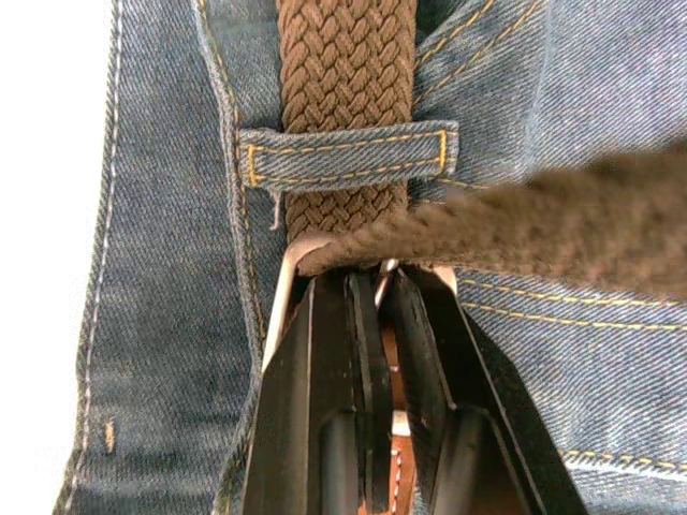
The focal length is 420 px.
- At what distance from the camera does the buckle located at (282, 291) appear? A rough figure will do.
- 0.10 meters
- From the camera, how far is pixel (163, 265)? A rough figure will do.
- 0.11 meters
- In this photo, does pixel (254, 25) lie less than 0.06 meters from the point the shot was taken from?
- no
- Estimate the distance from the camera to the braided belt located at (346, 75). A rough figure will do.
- 0.10 meters
